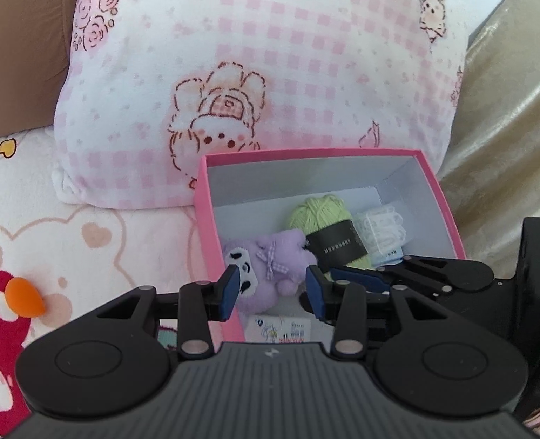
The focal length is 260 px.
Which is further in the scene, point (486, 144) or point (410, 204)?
point (486, 144)

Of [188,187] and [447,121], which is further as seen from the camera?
[447,121]

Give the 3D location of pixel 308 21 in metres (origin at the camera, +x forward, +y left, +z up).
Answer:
(0.216, -0.040, 0.206)

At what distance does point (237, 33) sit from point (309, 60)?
3.35 inches

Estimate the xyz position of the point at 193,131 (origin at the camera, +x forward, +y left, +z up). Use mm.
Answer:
(235, 74, 85)

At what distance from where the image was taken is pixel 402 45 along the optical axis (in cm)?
25.9

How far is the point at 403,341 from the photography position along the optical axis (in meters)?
0.059

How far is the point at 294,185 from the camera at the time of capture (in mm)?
302

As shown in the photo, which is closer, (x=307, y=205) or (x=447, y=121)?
(x=307, y=205)

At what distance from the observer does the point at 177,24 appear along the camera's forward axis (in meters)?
0.179

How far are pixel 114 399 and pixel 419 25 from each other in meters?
0.440

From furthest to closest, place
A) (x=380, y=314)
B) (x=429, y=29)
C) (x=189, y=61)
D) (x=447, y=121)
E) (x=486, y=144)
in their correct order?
(x=486, y=144), (x=447, y=121), (x=429, y=29), (x=189, y=61), (x=380, y=314)

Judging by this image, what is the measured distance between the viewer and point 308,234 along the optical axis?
25.6cm

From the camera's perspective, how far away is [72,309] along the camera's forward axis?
0.200 m

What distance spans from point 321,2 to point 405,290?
0.281m

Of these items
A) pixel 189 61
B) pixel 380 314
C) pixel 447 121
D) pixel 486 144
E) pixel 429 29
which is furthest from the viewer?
pixel 486 144

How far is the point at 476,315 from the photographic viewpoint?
0.118m

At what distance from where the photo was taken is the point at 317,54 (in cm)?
24.3

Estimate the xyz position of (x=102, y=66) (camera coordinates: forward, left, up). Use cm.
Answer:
(17.9, 16.0, 14.3)

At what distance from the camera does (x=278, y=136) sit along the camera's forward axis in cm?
27.6

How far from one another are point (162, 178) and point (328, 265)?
7.37 inches

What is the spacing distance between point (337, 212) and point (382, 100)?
0.175 meters

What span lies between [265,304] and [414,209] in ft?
0.796
